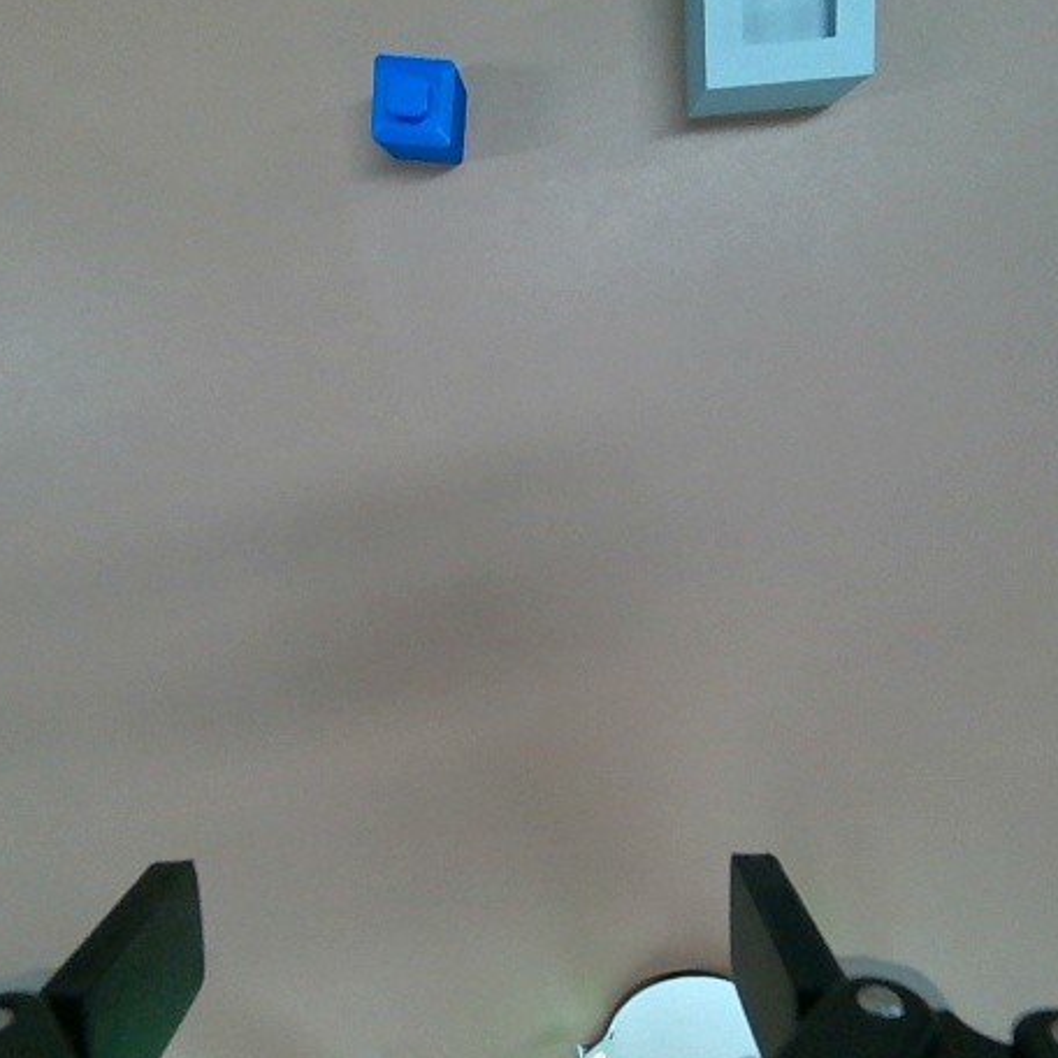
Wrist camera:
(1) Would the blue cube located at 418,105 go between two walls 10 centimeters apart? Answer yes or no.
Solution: yes
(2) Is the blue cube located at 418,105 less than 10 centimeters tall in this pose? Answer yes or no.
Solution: yes
